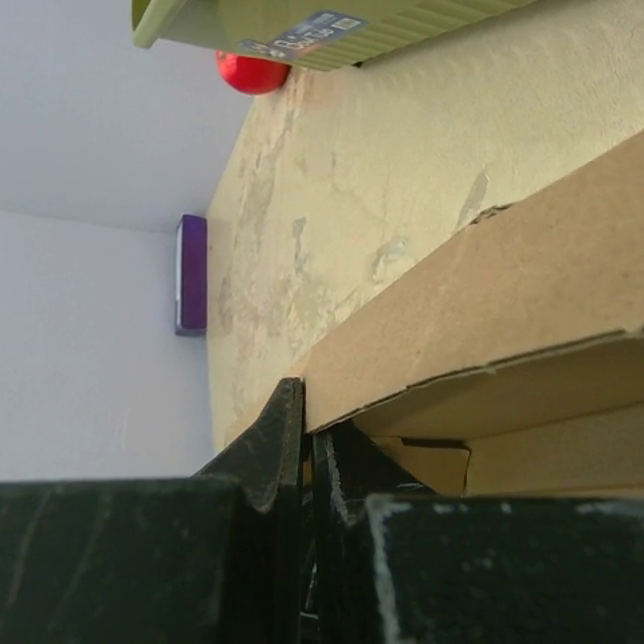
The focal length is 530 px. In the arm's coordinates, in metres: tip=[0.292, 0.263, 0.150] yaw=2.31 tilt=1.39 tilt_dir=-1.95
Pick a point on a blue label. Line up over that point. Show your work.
Blue label: pixel (325, 27)
Where the gripper would land: (606, 405)
Gap right in the picture ≈ -0.088 m
Gap up in the picture ≈ 0.211 m
Picture right, in the arm's axes = (cos(yaw), sin(yaw)) = (cos(2.31), sin(2.31)) = (-0.674, 0.739)
Picture up, in the arm's axes = (-sin(yaw), cos(yaw)) = (-0.739, -0.674)
Move = gap right × picture right + gap up × picture up = -0.088 × (-0.674, 0.739) + 0.211 × (-0.739, -0.674) = (-0.097, -0.207) m
Target = tip + move = (0.292, 0.263) + (-0.097, -0.207) = (0.195, 0.056) m
Length of the move = √((-0.097)² + (-0.207)²) = 0.229 m
Already lined up (within 0.02 m)? 0.229 ≥ 0.02, so no
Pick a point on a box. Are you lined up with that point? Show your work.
Box: pixel (507, 328)
Where the gripper would land: (606, 405)
Gap right in the picture ≈ 0.085 m (measured parallel to the ground, though from here the point appears left of the landing spot)
Gap up in the picture ≈ 0.001 m
Picture right, in the arm's axes = (cos(yaw), sin(yaw)) = (cos(2.31), sin(2.31)) = (-0.674, 0.739)
Picture up, in the arm's axes = (-sin(yaw), cos(yaw)) = (-0.739, -0.674)
Move = gap right × picture right + gap up × picture up = 0.085 × (-0.674, 0.739) + 0.001 × (-0.739, -0.674) = (-0.058, 0.062) m
Target = tip + move = (0.292, 0.263) + (-0.058, 0.062) = (0.234, 0.325) m
Length of the move = √((-0.058)² + 0.062²) = 0.085 m
Lined up (within 0.02 m)? 0.085 ≥ 0.02, so no
